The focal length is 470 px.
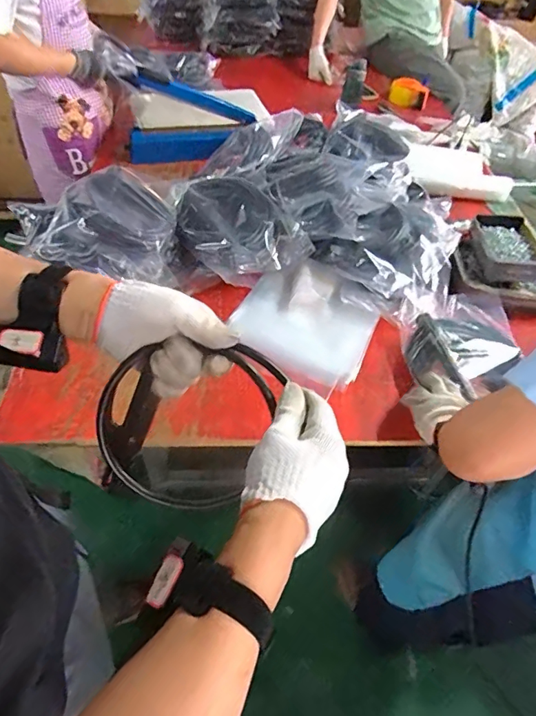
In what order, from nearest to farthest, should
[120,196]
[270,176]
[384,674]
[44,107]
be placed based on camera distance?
[120,196] < [270,176] < [44,107] < [384,674]

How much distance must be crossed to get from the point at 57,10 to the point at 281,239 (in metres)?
0.794

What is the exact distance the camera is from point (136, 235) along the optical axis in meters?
0.873

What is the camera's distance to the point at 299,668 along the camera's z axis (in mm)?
1385

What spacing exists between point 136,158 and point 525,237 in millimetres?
1043

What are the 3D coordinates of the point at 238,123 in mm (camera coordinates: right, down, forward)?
(-85, -678, 1347)

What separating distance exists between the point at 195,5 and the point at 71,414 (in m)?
1.892

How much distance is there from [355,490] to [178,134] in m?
1.252

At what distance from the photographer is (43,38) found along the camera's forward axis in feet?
3.697

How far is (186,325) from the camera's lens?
433 millimetres

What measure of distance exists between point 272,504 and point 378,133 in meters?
1.188

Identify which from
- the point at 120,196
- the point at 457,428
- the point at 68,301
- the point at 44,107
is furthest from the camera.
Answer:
the point at 44,107

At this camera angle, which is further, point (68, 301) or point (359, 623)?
point (359, 623)

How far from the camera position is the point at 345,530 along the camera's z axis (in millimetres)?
1554

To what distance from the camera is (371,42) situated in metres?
1.940

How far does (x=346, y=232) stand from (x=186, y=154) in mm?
648

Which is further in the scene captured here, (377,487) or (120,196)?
(377,487)

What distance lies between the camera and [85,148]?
1309mm

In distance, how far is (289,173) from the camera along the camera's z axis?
110.3cm

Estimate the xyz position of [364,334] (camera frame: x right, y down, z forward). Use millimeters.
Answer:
(202, -50, 981)

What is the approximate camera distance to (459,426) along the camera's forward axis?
1.738 ft

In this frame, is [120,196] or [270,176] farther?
[270,176]

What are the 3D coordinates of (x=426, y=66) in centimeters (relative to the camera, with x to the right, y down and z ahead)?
(60.1, -110.6, 177.0)
